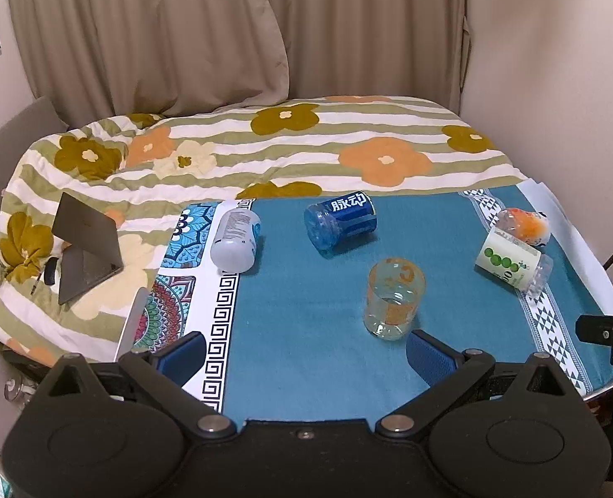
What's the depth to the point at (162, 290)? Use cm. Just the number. 41.1
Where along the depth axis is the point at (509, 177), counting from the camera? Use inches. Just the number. 31.0
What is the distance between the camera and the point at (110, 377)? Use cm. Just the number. 7.9
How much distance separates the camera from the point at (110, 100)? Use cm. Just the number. 127.3
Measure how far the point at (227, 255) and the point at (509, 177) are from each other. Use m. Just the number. 0.853
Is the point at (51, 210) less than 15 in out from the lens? no
